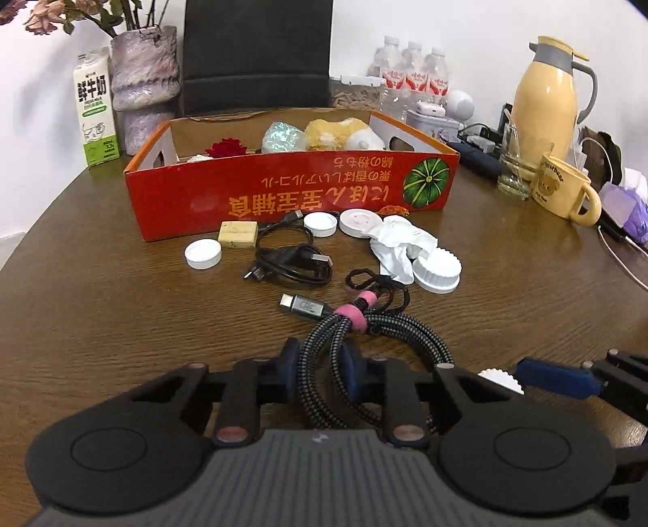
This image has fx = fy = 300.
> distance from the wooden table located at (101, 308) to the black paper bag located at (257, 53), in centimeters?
Estimated: 45 cm.
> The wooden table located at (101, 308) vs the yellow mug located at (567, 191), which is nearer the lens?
Pretty sure it's the wooden table.
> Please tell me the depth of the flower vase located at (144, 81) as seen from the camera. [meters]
Maybe 0.37 m.
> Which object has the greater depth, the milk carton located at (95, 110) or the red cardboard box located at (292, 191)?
Farther: the milk carton
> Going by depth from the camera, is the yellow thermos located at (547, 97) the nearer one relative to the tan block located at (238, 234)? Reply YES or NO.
NO
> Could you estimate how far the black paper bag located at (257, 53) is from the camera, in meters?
About 0.40 m from the camera.
